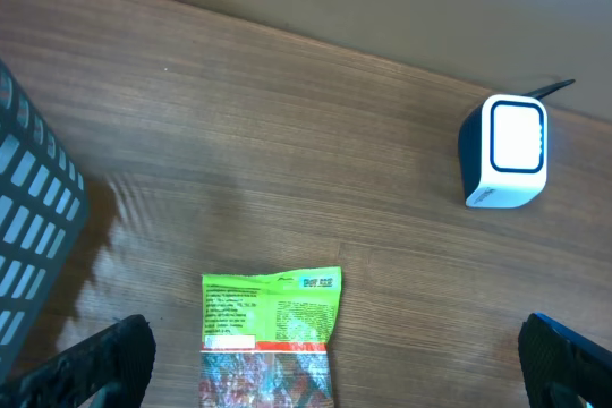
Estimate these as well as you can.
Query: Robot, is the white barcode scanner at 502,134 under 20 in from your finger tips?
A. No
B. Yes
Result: B
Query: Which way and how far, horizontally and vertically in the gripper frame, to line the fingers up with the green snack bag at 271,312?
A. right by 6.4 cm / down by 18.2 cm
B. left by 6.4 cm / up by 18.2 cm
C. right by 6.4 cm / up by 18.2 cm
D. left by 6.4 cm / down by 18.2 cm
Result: D
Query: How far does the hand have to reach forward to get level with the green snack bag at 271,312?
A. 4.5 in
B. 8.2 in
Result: B
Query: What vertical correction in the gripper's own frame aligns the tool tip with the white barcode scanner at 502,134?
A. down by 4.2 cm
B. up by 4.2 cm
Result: A
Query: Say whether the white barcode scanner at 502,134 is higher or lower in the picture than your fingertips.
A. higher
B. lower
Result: A
